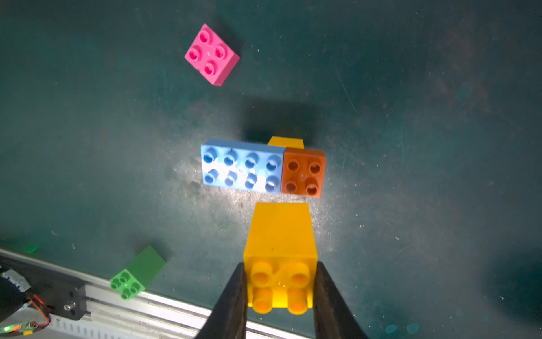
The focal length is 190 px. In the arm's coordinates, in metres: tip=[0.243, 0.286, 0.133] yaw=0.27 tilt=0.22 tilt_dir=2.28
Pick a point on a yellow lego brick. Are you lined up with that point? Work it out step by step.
Yellow lego brick: pixel (280, 249)
Going straight down, the gripper lands at: (276, 275)
Error right in the image ≈ 0.002 m
Error up in the image ≈ 0.019 m
Image right, in the arm's axes = (cos(yaw), sin(yaw)) = (cos(0.27), sin(0.27)) = (0.964, 0.267)
Image up, in the arm's axes = (-sin(yaw), cos(yaw)) = (-0.267, 0.964)
Move = error right × image right + error up × image up = 0.002 × (0.964, 0.267) + 0.019 × (-0.267, 0.964) = (-0.003, 0.019) m
New position = tip + move = (0.243, 0.286) + (-0.003, 0.019) = (0.240, 0.305) m
Distance to move = √((-0.003)² + 0.019²) = 0.019 m
Lined up (within 0.02 m)? 0.019 < 0.02, so yes
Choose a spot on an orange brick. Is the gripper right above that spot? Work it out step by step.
Orange brick: pixel (303, 175)
Going straight down, the gripper lands at: (276, 275)
Error right in the image ≈ 0.016 m
Error up in the image ≈ 0.030 m
Image right, in the arm's axes = (cos(yaw), sin(yaw)) = (cos(0.27), sin(0.27)) = (0.964, 0.267)
Image up, in the arm's axes = (-sin(yaw), cos(yaw)) = (-0.267, 0.964)
Move = error right × image right + error up × image up = 0.016 × (0.964, 0.267) + 0.030 × (-0.267, 0.964) = (0.007, 0.033) m
New position = tip + move = (0.243, 0.286) + (0.007, 0.033) = (0.250, 0.319) m
Distance to move = √(0.007² + 0.033²) = 0.034 m
Lined up (within 0.02 m)? 0.034 ≥ 0.02, so no
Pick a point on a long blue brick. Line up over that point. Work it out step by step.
Long blue brick: pixel (241, 165)
Going straight down, the gripper lands at: (276, 275)
Error right in the image ≈ -0.033 m
Error up in the image ≈ 0.036 m
Image right, in the arm's axes = (cos(yaw), sin(yaw)) = (cos(0.27), sin(0.27)) = (0.964, 0.267)
Image up, in the arm's axes = (-sin(yaw), cos(yaw)) = (-0.267, 0.964)
Move = error right × image right + error up × image up = -0.033 × (0.964, 0.267) + 0.036 × (-0.267, 0.964) = (-0.041, 0.026) m
New position = tip + move = (0.243, 0.286) + (-0.041, 0.026) = (0.202, 0.312) m
Distance to move = √((-0.041)² + 0.026²) = 0.049 m
Lined up before moving (within 0.02 m)? 0.049 ≥ 0.02, so no
